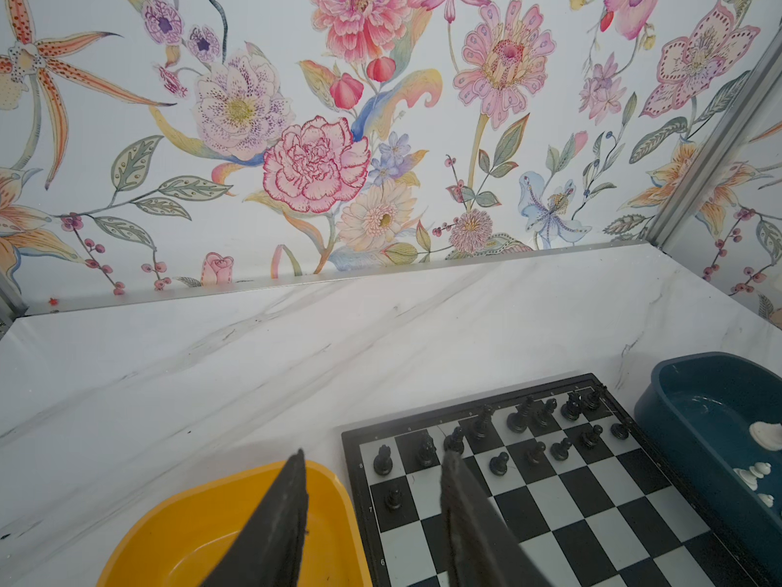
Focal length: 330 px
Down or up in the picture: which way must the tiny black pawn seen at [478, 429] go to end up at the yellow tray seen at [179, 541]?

Down.

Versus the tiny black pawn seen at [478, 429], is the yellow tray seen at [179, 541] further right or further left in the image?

Left.

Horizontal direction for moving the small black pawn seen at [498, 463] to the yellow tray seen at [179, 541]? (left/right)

Left.

